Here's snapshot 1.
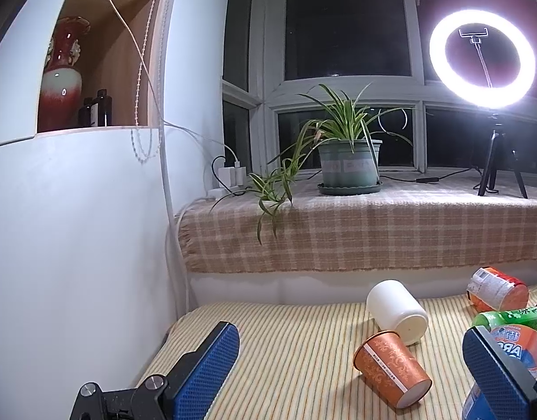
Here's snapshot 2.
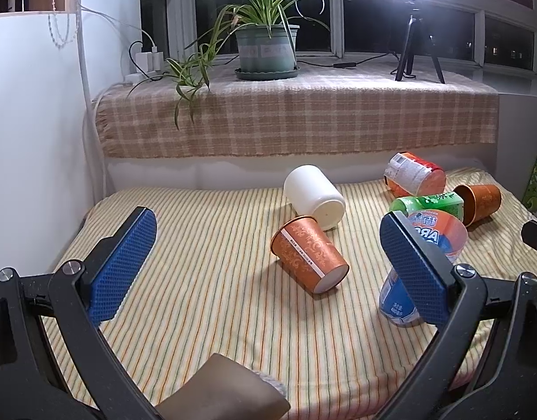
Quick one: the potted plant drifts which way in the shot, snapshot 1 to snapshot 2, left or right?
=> left
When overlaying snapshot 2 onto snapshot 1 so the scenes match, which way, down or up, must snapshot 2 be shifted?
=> down
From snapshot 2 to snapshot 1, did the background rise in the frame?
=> no
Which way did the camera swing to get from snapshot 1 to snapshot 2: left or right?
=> right
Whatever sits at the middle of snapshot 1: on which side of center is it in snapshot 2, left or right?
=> left
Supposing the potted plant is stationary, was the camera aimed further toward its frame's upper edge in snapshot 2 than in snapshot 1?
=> no
